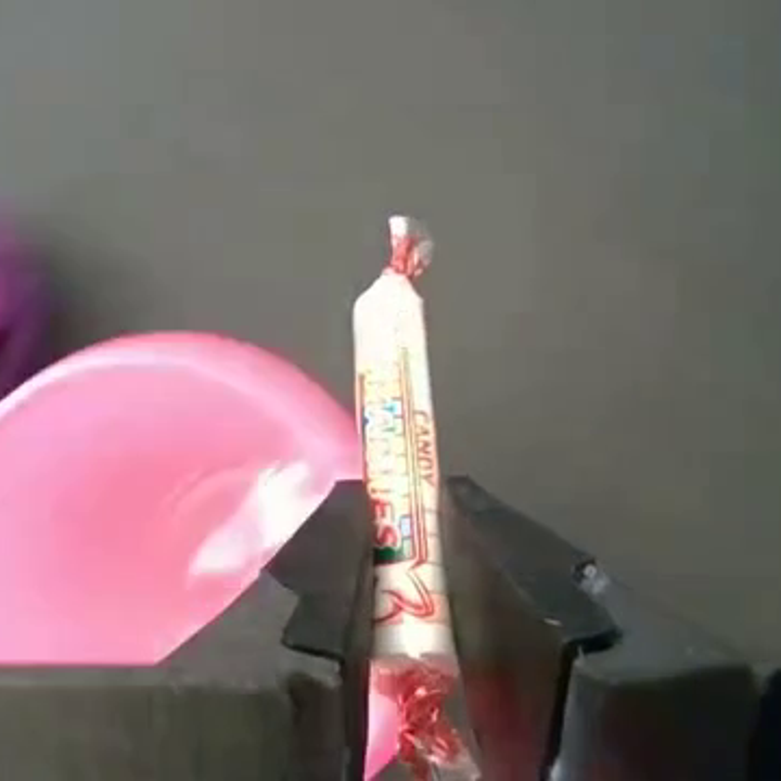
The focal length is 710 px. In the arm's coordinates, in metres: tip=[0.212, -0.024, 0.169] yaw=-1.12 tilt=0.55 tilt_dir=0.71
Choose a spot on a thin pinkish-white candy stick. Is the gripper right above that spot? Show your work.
Thin pinkish-white candy stick: at (398, 437)
Where the gripper would land: (431, 524)
Gap right in the picture ≈ 0.000 m
Gap up in the picture ≈ 0.012 m
Picture right, in the arm's axes = (cos(yaw), sin(yaw)) = (cos(-1.12), sin(-1.12)) = (0.436, -0.900)
Picture up, in the arm's axes = (-sin(yaw), cos(yaw)) = (0.900, 0.436)
Move = gap right × picture right + gap up × picture up = 0.000 × (0.436, -0.900) + 0.012 × (0.900, 0.436) = (0.011, 0.005) m
Target = tip + move = (0.212, -0.024) + (0.011, 0.005) = (0.223, -0.019) m
Distance to move = √(0.011² + 0.005²) = 0.012 m
Lined up (within 0.02 m)? 0.012 < 0.02, so yes
